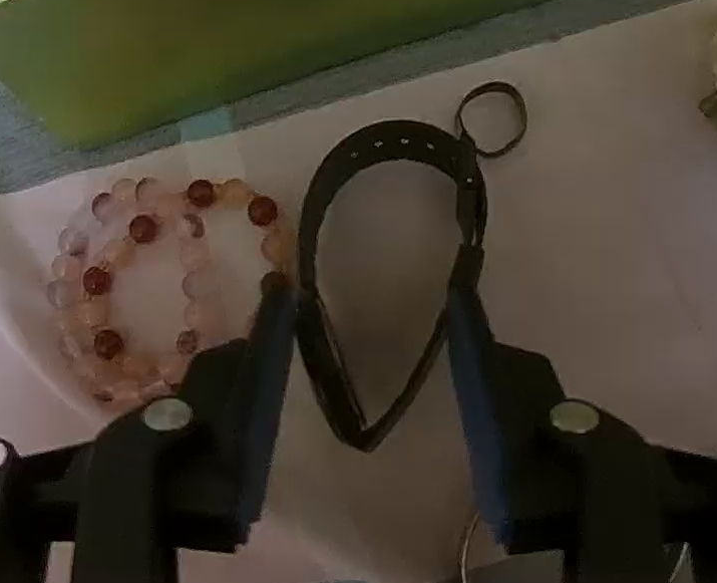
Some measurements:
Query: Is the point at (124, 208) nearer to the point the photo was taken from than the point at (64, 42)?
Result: no
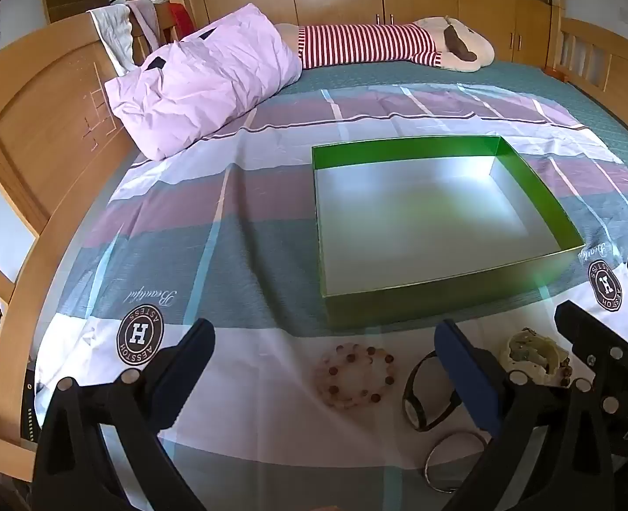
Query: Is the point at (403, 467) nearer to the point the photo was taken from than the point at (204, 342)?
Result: no
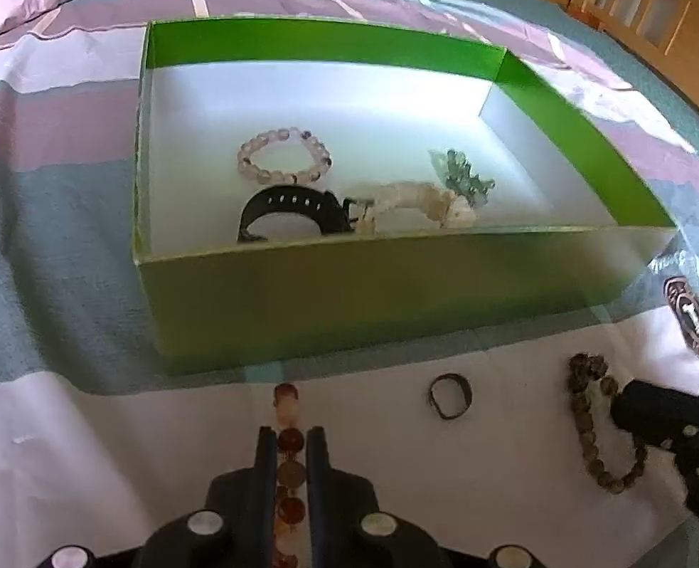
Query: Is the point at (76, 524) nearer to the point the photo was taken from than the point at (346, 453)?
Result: yes
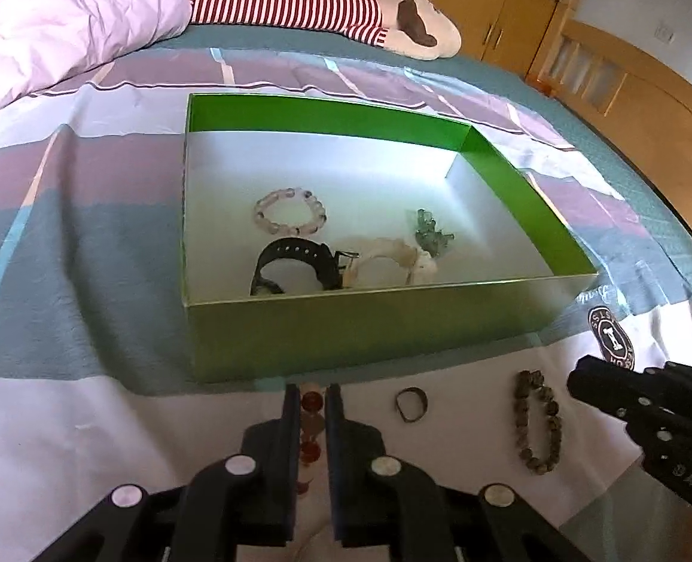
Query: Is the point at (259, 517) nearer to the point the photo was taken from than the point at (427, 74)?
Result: yes
